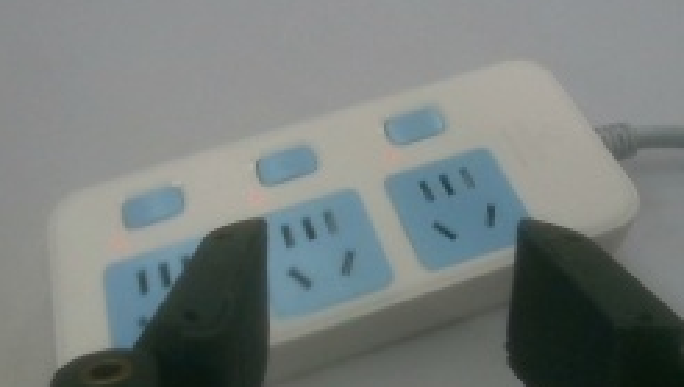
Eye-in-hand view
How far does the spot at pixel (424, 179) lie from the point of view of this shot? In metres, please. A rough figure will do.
It's roughly 0.18 metres from the lens.
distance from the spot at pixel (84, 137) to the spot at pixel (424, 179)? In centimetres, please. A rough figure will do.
About 14 centimetres apart.
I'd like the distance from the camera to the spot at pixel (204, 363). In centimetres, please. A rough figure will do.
It's 7 centimetres away.
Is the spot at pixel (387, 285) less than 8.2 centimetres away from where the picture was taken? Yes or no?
no
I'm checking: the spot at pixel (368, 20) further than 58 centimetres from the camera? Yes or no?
no
